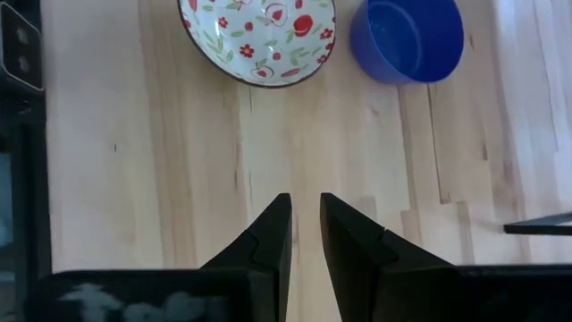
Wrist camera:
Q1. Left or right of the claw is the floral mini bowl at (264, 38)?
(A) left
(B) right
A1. A

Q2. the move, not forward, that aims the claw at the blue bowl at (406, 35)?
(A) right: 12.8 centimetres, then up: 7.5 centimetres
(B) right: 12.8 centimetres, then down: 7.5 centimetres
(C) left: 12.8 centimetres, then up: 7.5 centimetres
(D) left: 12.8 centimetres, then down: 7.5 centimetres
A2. A

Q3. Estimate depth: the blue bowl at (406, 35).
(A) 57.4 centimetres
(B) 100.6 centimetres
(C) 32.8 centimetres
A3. C

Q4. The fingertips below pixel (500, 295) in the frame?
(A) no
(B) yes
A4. A

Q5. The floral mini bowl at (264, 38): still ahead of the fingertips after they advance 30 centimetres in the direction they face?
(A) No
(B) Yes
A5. A

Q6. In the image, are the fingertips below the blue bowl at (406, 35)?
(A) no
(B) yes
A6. B

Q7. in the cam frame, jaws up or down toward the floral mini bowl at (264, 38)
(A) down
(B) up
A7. B

